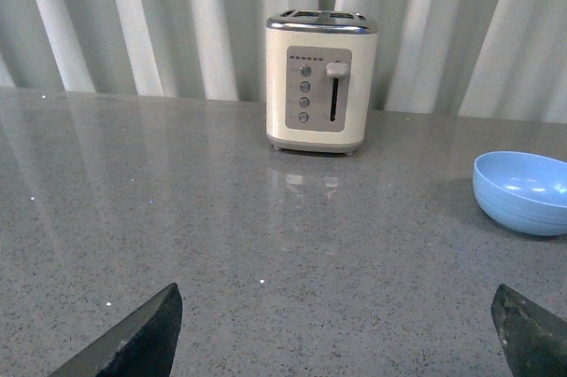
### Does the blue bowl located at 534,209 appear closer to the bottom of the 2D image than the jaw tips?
no

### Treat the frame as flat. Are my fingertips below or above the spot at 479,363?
above

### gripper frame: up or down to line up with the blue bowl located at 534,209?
down

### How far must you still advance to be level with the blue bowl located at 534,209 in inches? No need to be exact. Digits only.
9

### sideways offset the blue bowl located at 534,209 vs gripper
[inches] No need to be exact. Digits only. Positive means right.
+9

